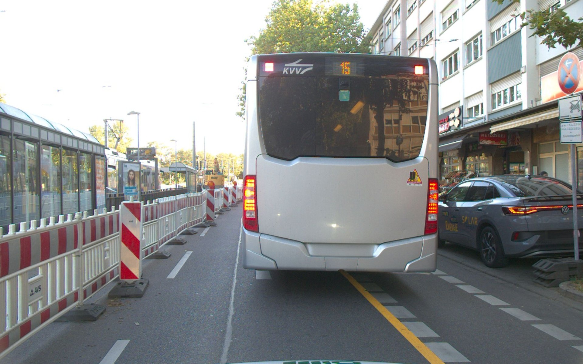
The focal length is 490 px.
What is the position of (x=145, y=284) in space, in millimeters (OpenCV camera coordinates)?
(-2086, 1397, 6781)

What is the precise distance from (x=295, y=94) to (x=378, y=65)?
3.52 ft

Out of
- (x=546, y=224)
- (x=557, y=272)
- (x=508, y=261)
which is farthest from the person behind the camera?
(x=508, y=261)

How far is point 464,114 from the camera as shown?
26.3 meters

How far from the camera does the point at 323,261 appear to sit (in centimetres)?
604

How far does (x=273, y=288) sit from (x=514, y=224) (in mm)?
4602

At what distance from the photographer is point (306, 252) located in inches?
238

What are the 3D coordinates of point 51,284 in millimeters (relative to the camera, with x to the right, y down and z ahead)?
(-2322, 953, 4653)

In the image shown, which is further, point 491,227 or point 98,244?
point 491,227

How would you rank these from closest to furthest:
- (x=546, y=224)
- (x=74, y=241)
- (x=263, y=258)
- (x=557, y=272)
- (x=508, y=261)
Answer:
(x=74, y=241), (x=263, y=258), (x=557, y=272), (x=546, y=224), (x=508, y=261)

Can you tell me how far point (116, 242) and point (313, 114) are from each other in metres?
3.29

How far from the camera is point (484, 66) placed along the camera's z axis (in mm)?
23008

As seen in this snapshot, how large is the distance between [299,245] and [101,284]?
266 cm

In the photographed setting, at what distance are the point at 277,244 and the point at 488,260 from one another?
4.77 m

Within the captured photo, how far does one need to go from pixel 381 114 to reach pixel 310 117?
0.88 meters

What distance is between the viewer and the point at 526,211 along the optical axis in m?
8.18

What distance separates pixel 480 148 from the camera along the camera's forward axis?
2420cm

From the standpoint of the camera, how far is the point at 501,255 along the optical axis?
338 inches

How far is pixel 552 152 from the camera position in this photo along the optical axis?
1840cm

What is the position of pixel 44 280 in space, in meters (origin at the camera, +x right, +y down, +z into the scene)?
(-2.31, 0.88, 4.49)

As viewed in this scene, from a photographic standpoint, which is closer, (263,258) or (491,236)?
(263,258)

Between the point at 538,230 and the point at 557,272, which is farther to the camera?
the point at 538,230

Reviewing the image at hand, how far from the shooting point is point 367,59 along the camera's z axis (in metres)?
6.16
